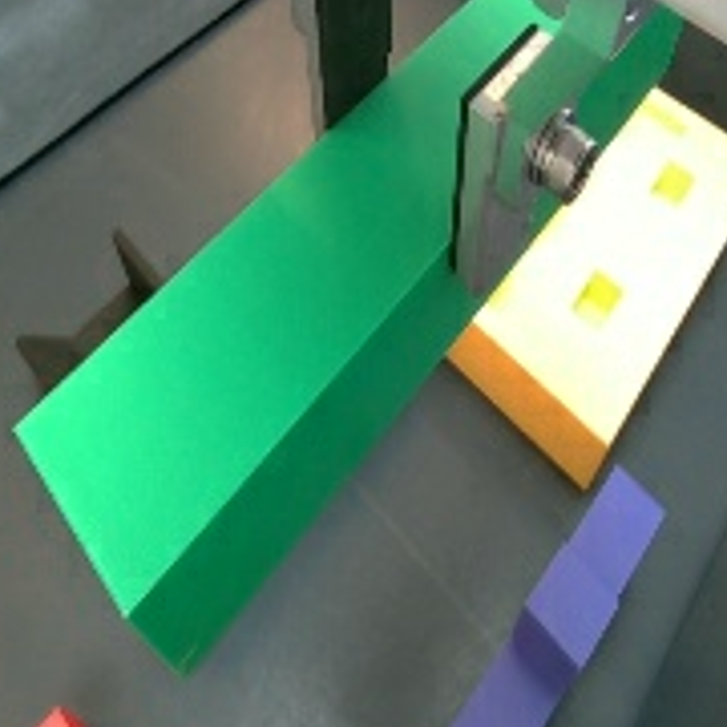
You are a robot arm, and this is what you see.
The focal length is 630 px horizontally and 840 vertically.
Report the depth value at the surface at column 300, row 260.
13.7 centimeters.
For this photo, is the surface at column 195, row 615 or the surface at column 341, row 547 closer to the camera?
The surface at column 195, row 615.
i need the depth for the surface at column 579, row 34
11.0 centimeters.
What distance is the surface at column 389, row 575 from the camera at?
38.6 centimeters.
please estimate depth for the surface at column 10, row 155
51.8 centimeters.
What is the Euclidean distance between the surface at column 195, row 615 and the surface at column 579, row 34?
11.0 centimeters.
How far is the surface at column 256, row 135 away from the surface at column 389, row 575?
30.8 centimeters.
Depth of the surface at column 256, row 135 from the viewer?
53.9 centimeters.
